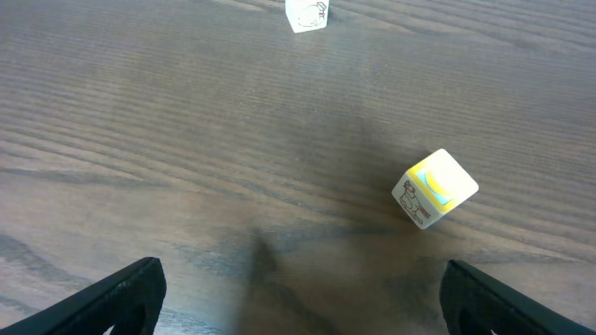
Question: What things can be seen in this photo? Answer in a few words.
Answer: Two small blocks, a wooden surface, gripper jaws

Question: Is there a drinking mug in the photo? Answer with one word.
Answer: No

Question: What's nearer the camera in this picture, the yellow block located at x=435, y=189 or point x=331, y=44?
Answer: Closer: the yellow block located at x=435, y=189

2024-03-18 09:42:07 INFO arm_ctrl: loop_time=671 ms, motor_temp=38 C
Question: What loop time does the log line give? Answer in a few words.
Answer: 671 ms

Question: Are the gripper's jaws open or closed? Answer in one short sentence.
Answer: The gripper's jaws are open.

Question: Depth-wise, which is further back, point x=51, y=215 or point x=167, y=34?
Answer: That's point x=167, y=34.

